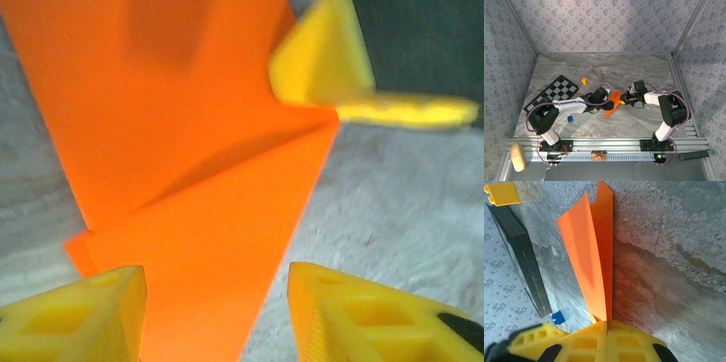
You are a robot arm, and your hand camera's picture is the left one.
Q: How far should the end effector advance along its axis to be level with the orange paper near (171,119)? No need to be exact. Reply in plain English.
A: Along the gripper's pointing direction, the orange paper near (171,119) lies ahead of the fingertips by 53 mm.
Q: Which way must you shift to be aligned with the orange paper near (171,119): left or right? Reply in plain English.
A: With the gripper as reference, the orange paper near (171,119) sits to the left.
Q: image from the wrist: is it up or down to get on the orange paper near (171,119)
Reply in plain English.
A: For pointing at the orange paper near (171,119), the required shift in the wrist image is up.
